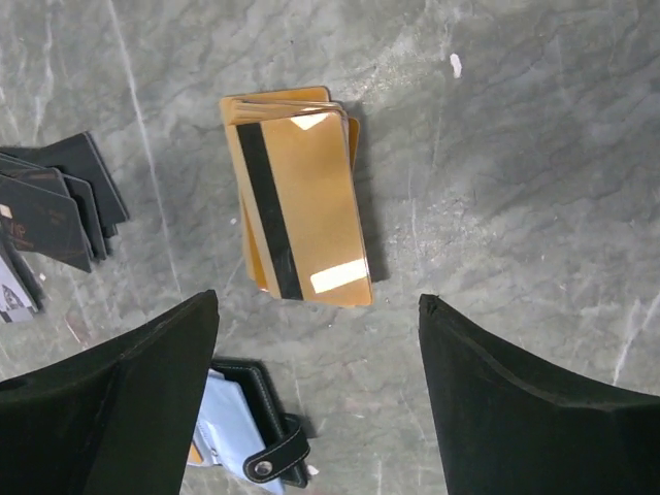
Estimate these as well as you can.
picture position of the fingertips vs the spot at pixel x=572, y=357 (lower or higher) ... higher
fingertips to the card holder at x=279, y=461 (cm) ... 16.1
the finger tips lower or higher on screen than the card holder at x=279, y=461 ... higher
